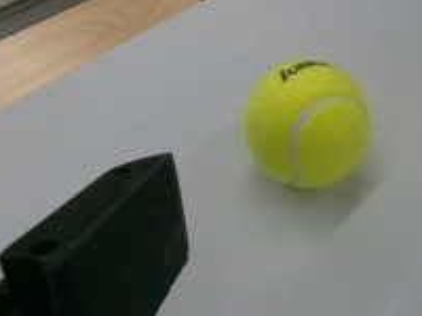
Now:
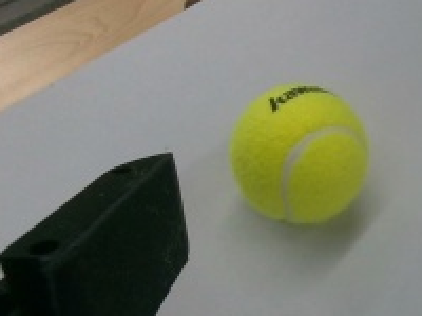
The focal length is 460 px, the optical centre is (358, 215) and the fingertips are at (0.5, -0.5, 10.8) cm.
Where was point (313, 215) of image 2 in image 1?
[318, 179]
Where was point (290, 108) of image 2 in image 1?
[298, 79]
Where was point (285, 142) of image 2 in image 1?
[294, 108]
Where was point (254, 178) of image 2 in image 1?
[265, 141]
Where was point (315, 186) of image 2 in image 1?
[320, 149]
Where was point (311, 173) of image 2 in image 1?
[317, 137]
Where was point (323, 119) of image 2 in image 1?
[328, 88]
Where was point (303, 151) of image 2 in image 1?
[310, 117]
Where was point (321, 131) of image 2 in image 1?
[326, 99]
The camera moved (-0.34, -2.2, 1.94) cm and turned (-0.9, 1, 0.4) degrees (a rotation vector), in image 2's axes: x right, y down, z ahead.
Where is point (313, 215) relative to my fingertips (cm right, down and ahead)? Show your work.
Match in image 1: (318, 179)
Lens distortion: small
With the camera's turn undone = (318, 179) rotated by (0.9, -1, -0.4) degrees = (310, 172)
Parallax in y = 172 - 215 = -43 px
Pixels from centre = 172 - 215 = -43 px
Depth = (focal length · move down - pixels from centre · move ahead) / parallax = (460 · (-2.2) - (-43) · 1.94) / (-43) = (-1012 - (-83.42)) / (-43) = -928.58 / (-43) = 21.6 cm
Right of the camera = (x - centre x) · depth / focal length = (313 - 358) · 21.6 / 460 = -2.1 cm
Down from the camera = (y - centre y) · depth / focal length = (215 - 215) · 21.6 / 460 = 0.0 cm
Offset = (right, down, depth) - fingertips = (-2.1, 0.0, 21.6) - (0.5, -0.5, 10.8) = (-2.6, 0.5, 10.8) cm
Between the fingers? no
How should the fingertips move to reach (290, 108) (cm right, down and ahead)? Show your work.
Match in image 1: (298, 79)
Lens distortion: small
With the camera's turn undone = (298, 79) rotated by (0.9, -1, -0.4) degrees = (289, 71)
Parallax in y = 71 - 108 = -37 px
Pixels from centre = 71 - 215 = -144 px
Depth = (focal length · move down - pixels from centre · move ahead) / parallax = (460 · (-2.2) - (-144) · 1.94) / (-37) = (-1012 - (-279.36)) / (-37) = -732.64 / (-37) = 19.8 cm
Right of the camera = (x - centre x) · depth / focal length = (290 - 358) · 19.8 / 460 = -2.9 cm
Down from the camera = (y - centre y) · depth / focal length = (108 - 215) · 19.8 / 460 = -4.6 cm
Offset = (right, down, depth) - fingertips = (-2.9, -4.6, 19.8) - (0.5, -0.5, 10.8) = (-3.4, -4.1, 9.0) cm
Between the fingers? no
